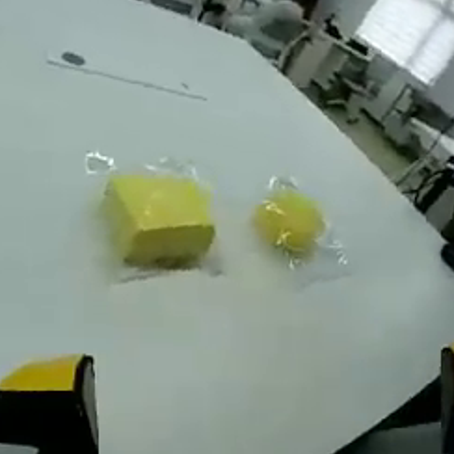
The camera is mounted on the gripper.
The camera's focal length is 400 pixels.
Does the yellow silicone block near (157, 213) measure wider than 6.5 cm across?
yes

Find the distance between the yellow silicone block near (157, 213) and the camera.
roughly 31.8 cm

